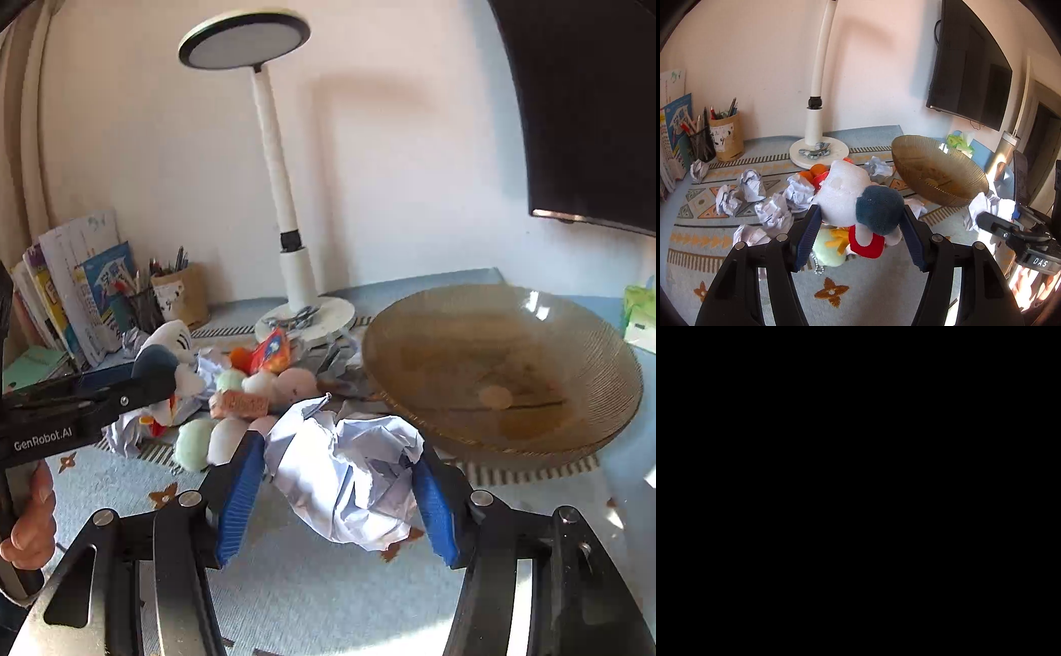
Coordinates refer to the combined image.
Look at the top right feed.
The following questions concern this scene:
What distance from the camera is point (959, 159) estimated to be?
0.40 m

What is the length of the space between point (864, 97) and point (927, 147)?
0.26 m

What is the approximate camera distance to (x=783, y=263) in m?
0.05

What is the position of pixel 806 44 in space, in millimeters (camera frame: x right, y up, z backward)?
(-142, 336, -303)

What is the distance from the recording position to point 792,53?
30.6cm

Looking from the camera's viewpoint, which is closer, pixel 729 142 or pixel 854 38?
pixel 729 142

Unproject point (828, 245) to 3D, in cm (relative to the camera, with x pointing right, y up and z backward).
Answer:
(-3.9, -9.9, -17.7)

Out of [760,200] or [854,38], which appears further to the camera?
[854,38]

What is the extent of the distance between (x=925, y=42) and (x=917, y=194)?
556 millimetres

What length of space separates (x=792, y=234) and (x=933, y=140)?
46.2cm

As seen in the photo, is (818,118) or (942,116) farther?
(942,116)

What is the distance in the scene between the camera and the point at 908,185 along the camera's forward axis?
0.30 meters

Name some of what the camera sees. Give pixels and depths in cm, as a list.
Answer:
- white plush [844,193]: 11.2 cm

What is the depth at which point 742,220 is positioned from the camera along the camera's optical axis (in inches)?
7.81

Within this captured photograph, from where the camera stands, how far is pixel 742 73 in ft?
0.90

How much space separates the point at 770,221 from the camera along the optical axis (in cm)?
16.9

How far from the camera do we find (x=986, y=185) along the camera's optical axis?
274 millimetres

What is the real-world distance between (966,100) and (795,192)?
713mm
